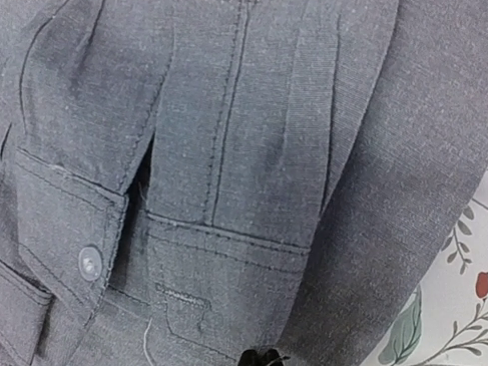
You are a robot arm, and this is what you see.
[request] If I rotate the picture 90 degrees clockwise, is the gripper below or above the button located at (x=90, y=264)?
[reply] below
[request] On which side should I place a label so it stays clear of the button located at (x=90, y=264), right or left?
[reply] right
